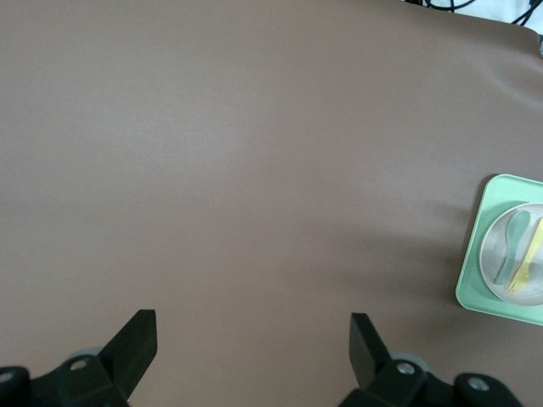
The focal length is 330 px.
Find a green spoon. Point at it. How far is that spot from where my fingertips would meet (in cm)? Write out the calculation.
Where the fingertips would meet: pixel (253, 331), depth ≈ 16.4 cm
Green spoon: pixel (519, 222), depth ≈ 60.9 cm
Ahead = object depth - fingertip depth = 60.9 - 16.4 = 44.5 cm
Right of the fingertips ≈ 47.0 cm
Down from the fingertips ≈ -3.3 cm
Total distance = sqrt(ahead^2 + right^2 + down^2) = sqrt(44.5^2 + 47.0^2 + (-3.3)^2) = 64.8 cm
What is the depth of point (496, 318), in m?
0.641
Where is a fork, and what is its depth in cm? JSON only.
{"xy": [521, 277], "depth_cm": 61.9}
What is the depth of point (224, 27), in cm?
58.7
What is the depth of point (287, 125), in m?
0.604
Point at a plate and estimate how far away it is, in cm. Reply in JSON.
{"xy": [493, 253], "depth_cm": 61.4}
